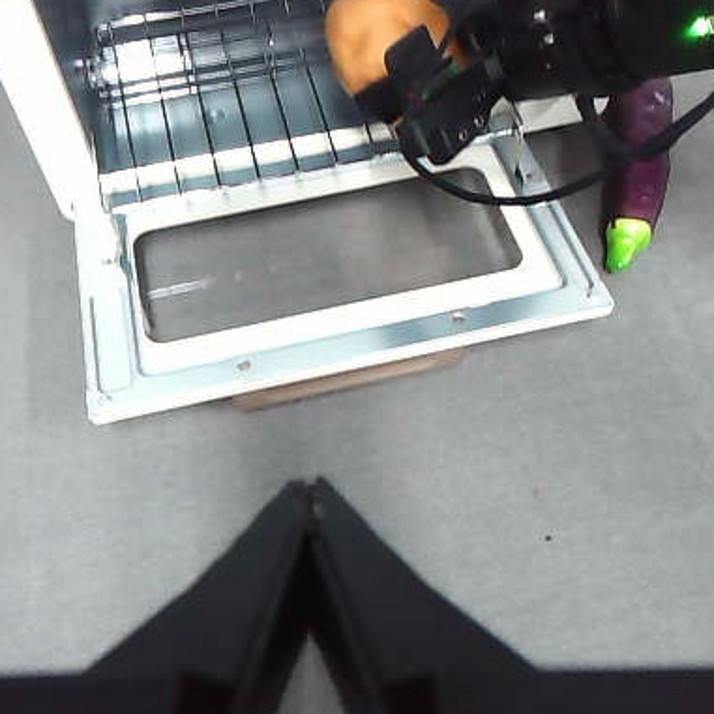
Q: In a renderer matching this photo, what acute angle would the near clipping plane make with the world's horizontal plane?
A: 30 deg.
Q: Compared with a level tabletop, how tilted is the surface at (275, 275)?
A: 0 deg.
